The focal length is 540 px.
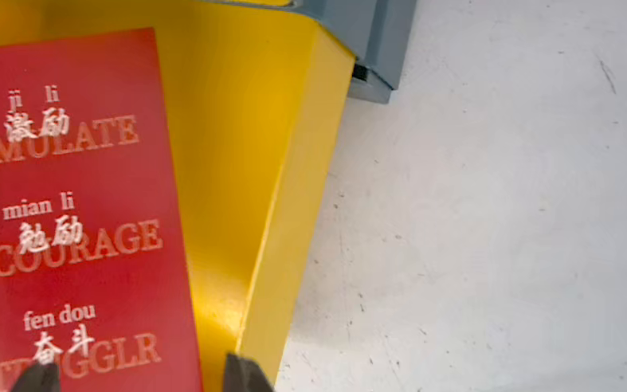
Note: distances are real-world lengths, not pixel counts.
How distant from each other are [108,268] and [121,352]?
2.8 centimetres

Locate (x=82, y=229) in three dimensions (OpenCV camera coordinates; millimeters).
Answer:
(-83, 13, 187)

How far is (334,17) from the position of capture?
174mm

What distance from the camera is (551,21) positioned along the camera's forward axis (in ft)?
0.918

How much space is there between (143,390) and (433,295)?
14.9cm

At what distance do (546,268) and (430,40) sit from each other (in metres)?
0.106

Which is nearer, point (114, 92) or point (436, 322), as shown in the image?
point (114, 92)

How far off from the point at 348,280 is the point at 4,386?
17.6cm

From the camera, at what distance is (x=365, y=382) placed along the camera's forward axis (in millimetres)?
303

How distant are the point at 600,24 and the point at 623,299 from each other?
106 mm

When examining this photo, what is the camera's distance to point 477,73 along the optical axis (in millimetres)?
288

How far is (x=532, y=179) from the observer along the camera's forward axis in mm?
283

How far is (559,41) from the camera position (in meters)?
0.279

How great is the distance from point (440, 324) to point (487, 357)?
0.021m

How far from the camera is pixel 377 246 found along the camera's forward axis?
0.988 ft

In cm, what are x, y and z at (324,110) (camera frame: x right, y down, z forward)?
(0.3, -2.9, 20.1)

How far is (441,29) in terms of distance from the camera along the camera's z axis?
0.291 metres

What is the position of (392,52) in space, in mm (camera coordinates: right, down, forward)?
(34, -62, 261)

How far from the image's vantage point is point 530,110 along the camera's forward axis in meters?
0.283

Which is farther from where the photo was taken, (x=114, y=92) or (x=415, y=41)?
(x=415, y=41)
